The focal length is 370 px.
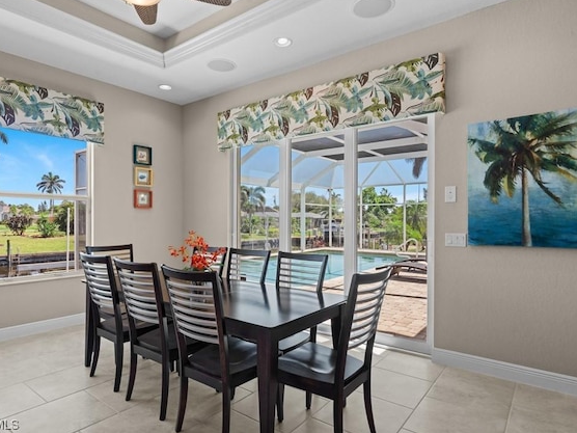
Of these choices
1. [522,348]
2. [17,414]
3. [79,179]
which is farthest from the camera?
[79,179]

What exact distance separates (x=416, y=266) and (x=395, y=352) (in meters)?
0.81

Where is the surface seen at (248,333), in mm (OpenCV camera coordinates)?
(-204, 597, 1889)

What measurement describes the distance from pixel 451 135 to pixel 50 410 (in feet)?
11.6

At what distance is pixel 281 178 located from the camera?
4409 millimetres

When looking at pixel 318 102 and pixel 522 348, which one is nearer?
pixel 522 348

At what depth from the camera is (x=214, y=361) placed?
207 cm

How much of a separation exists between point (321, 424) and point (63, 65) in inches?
167

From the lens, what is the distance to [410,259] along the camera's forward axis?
3.52m

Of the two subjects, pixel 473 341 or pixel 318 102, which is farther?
pixel 318 102

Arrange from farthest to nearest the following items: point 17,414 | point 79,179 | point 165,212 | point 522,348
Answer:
point 165,212 → point 79,179 → point 522,348 → point 17,414

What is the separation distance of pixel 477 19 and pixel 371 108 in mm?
1049

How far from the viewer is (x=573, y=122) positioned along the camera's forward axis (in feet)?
8.54

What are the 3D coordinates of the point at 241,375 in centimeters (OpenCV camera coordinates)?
(-25, 84, 195)

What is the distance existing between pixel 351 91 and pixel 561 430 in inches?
118

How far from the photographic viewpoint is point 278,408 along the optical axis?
2251 mm

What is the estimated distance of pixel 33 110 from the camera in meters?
3.75

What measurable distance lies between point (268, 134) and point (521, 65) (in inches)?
97.1

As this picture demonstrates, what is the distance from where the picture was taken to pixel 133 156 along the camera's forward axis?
471 cm

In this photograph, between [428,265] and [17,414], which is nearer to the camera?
[17,414]

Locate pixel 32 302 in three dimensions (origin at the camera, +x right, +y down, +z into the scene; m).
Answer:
(-2.70, 0.91, 3.85)

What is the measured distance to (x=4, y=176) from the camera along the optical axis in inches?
146

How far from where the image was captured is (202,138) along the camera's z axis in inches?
200
